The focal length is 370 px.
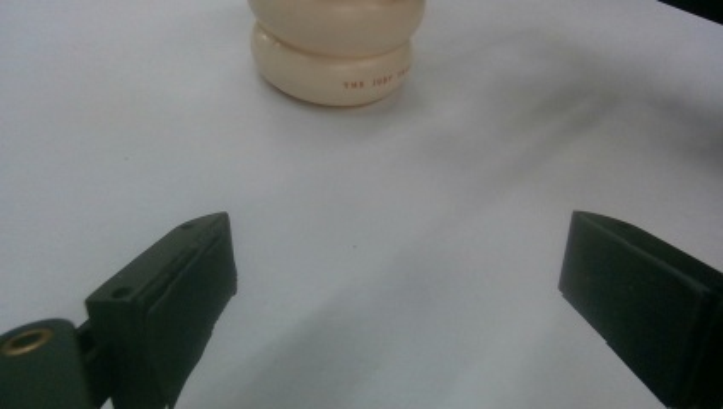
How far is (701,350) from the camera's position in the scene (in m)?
0.06

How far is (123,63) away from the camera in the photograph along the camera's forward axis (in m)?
0.23

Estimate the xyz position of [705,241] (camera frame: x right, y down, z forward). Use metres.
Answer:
(0.186, 0.020, 0.199)

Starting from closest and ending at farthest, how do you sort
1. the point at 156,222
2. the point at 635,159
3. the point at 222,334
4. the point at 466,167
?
1. the point at 222,334
2. the point at 156,222
3. the point at 466,167
4. the point at 635,159

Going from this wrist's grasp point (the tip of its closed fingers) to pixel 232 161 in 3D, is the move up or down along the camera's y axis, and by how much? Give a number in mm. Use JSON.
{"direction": "up", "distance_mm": 30}

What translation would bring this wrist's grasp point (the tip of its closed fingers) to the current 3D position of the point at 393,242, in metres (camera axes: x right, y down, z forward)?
(0.005, 0.010, 0.057)

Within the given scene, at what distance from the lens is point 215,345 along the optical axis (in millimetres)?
131

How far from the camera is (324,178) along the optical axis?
19.0cm

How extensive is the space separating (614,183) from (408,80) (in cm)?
14.7

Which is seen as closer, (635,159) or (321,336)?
(321,336)

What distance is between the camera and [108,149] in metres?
0.18

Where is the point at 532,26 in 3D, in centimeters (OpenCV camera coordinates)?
(16.8, -17.6, 36.2)

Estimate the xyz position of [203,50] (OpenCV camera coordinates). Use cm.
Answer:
(-10.8, -10.5, 25.0)

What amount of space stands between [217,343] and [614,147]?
263mm

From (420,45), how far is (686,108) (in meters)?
0.22

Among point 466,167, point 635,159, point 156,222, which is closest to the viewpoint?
point 156,222

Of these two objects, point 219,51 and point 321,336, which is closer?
point 321,336

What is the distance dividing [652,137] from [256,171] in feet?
0.89

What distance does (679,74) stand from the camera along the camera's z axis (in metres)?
0.33

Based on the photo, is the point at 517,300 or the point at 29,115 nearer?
the point at 517,300

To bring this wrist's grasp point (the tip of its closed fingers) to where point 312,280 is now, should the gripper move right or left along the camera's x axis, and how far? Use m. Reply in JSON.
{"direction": "left", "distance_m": 0.030}

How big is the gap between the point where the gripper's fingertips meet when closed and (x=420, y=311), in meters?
0.05

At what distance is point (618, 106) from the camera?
282 millimetres

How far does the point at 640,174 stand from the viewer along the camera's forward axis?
0.23m

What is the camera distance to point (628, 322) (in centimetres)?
7.4

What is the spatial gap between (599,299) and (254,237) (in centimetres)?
12.8

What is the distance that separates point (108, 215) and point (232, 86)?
109 millimetres
